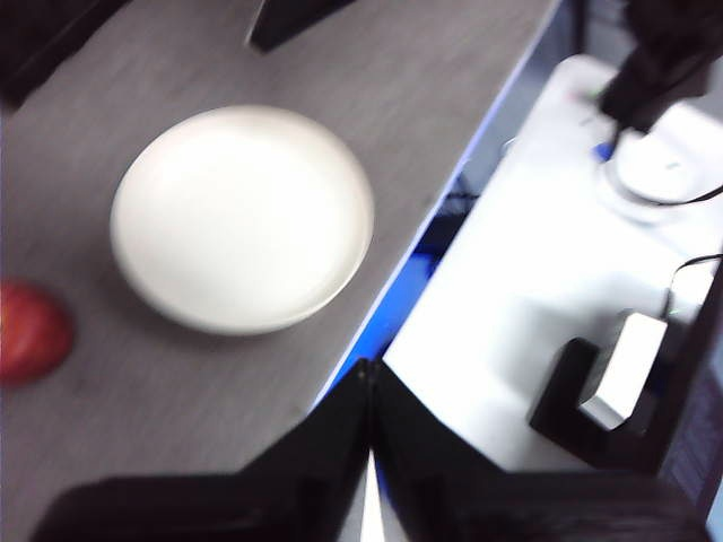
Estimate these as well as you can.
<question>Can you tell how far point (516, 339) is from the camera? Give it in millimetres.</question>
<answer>That's 421 millimetres.</answer>
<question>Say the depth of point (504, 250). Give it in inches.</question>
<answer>It's 17.6 inches away.</answer>
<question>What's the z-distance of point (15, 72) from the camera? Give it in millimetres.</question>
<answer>Around 432 millimetres.</answer>
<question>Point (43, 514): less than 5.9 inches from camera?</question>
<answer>nope</answer>
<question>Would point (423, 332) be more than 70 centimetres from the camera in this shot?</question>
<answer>nope</answer>
